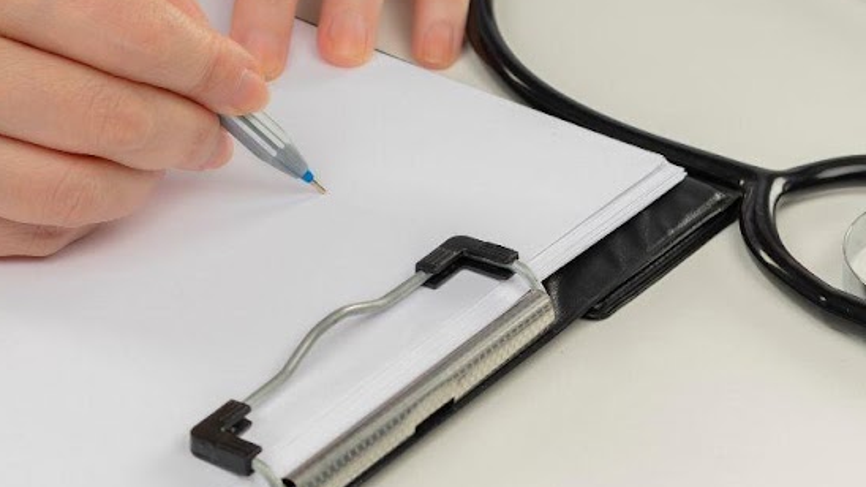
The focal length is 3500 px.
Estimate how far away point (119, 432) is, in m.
0.681
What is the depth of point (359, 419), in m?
0.682
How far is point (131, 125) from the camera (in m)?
0.717
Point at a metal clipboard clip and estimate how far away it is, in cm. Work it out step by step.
Pixel: (402, 403)
Edge pixels: (229, 471), (538, 277)
Size in pixels = √((538 - 229)² + (471 - 277)²) = 365 px
Real size ≈ 7.2 cm
Depth = focal length × real size / size in pixels = 3500 × 7.2 / 365 = 69.0 cm
